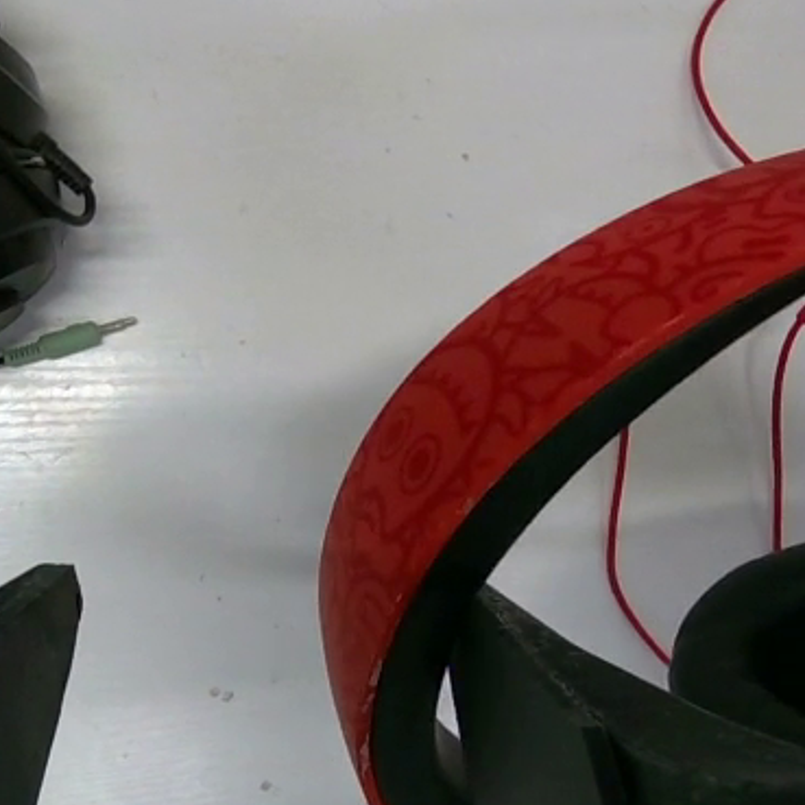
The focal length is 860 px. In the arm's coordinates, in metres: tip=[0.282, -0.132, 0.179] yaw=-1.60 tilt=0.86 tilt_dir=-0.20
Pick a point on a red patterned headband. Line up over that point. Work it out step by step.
Red patterned headband: pixel (539, 378)
Spot straight below the gripper: (184, 525)
Error right in the image ~ 0.029 m
Error up in the image ~ 0.033 m
Image right, in the arm's axes = (cos(yaw), sin(yaw)) = (cos(-1.60), sin(-1.60)) = (-0.029, -1.000)
Image up, in the arm's axes = (-sin(yaw), cos(yaw)) = (1.000, -0.029)
Move = error right * image right + error up * image up = 0.029 * (-0.029, -1.000) + 0.033 * (1.000, -0.029) = (0.032, -0.030) m
Target = tip + move = (0.282, -0.132) + (0.032, -0.030) = (0.314, -0.162) m
Distance to move = sqrt(0.032**2 + (-0.030)**2) = 0.044 m
Lined up before moving (within 0.02 m)? 0.044 >= 0.02, so no
